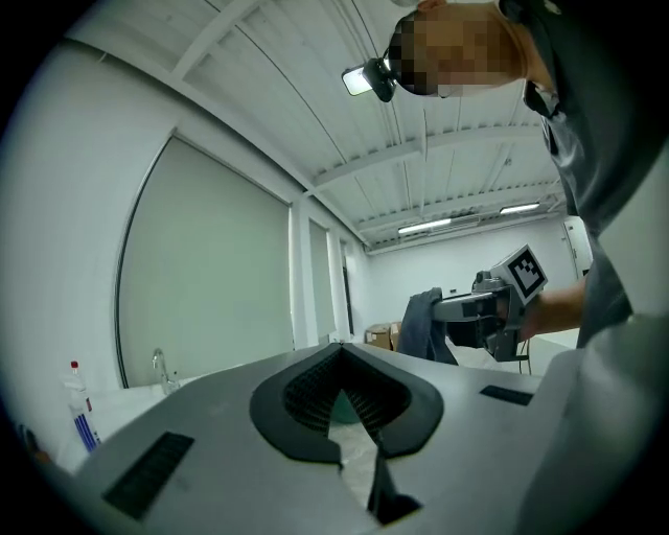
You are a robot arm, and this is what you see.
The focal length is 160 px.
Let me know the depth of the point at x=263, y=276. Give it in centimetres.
157.0 cm
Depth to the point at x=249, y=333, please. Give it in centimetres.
124.2 cm
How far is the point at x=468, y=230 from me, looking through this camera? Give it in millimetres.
3307 mm
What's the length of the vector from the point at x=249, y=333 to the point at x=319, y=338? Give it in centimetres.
113.2 cm
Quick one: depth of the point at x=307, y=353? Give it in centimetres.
9.0 cm
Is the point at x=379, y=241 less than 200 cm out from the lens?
nope
